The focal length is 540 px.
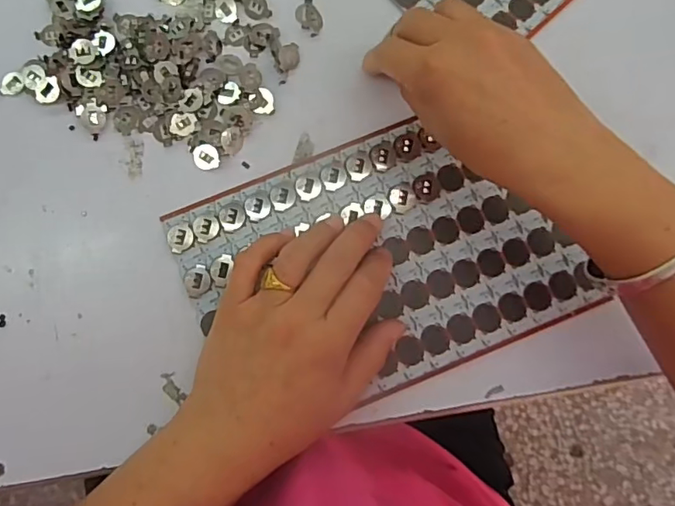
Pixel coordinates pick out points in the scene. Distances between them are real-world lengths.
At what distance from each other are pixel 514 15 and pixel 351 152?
0.504ft

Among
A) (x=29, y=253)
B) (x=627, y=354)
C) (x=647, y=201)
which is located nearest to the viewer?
(x=647, y=201)

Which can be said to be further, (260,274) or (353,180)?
(353,180)

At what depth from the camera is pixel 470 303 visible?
14.80 inches

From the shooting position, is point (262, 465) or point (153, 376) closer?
point (262, 465)

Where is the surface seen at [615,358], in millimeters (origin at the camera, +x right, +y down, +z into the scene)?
(169, 62, 396)

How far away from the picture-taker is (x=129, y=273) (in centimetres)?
33.5

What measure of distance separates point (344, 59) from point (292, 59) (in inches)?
1.42

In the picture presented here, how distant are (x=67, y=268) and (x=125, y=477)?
0.424ft

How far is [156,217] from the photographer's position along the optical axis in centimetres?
33.7

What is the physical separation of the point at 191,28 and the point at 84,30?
75 mm

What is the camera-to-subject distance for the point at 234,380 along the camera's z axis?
31.0 cm

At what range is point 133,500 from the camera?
0.969 ft

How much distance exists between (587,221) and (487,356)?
11.8 cm

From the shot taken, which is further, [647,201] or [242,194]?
[242,194]

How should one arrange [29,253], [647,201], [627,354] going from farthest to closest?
1. [627,354]
2. [29,253]
3. [647,201]

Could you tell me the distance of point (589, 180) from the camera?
29.0 cm

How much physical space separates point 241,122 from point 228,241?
0.264 ft

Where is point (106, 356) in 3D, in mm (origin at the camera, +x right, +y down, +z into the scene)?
(-150, 66, 333)

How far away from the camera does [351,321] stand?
12.54 inches

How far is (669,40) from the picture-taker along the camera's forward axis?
0.41 meters

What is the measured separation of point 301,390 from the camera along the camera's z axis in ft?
1.02

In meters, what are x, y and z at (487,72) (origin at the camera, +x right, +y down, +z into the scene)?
(0.073, -0.093, 0.284)
